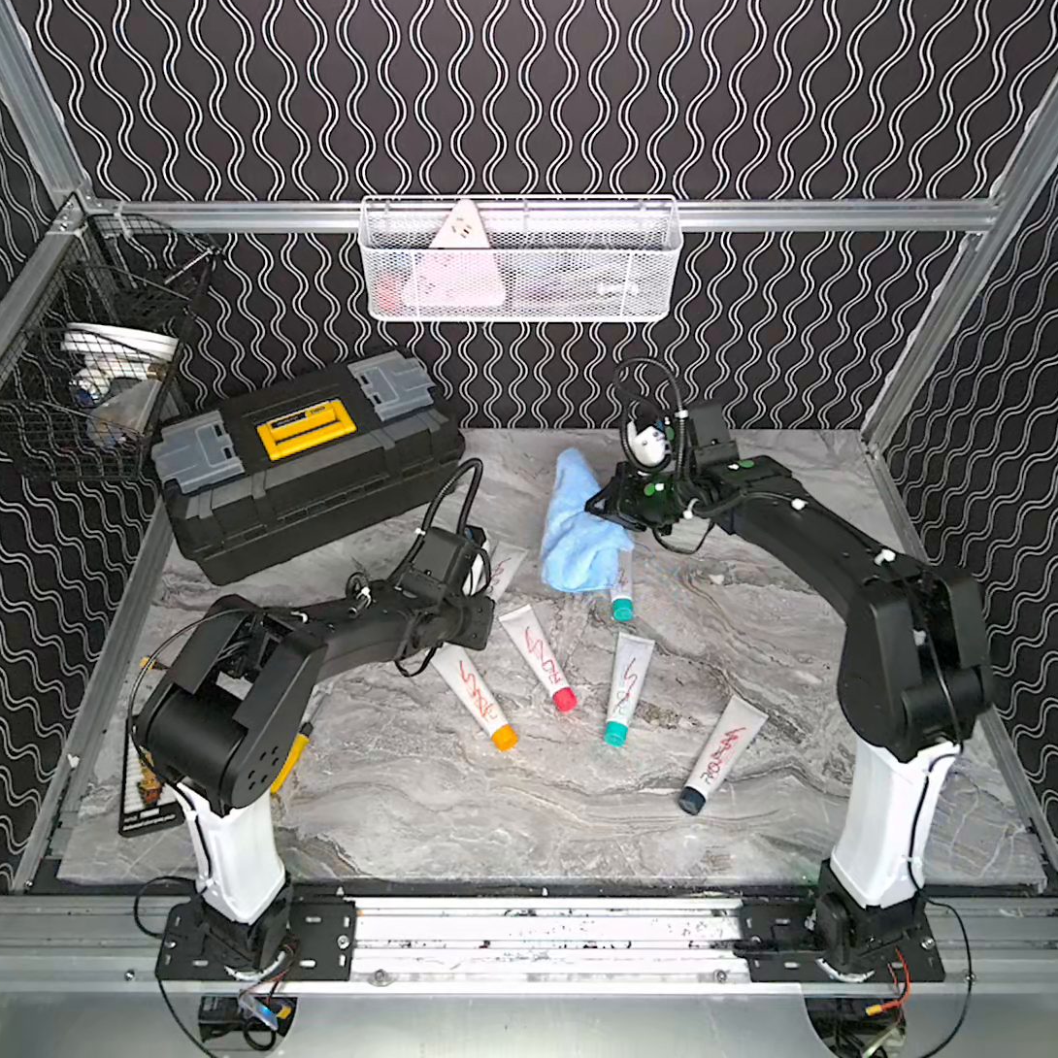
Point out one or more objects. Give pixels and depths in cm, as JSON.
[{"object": "white tube orange cap", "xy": [455, 663], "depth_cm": 94.7}, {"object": "white tube teal cap", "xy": [631, 659], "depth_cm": 95.3}, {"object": "black toolbox yellow latch", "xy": [309, 465], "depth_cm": 96.3}, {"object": "white tube dark blue cap", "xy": [743, 720], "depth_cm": 91.2}]
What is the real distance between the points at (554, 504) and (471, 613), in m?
0.195
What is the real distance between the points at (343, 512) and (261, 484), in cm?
12.0
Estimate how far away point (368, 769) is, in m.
0.878
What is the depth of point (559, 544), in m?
0.925
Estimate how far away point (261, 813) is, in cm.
58.6
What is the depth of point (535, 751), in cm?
89.2
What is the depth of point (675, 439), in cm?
78.2
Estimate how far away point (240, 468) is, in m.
0.947
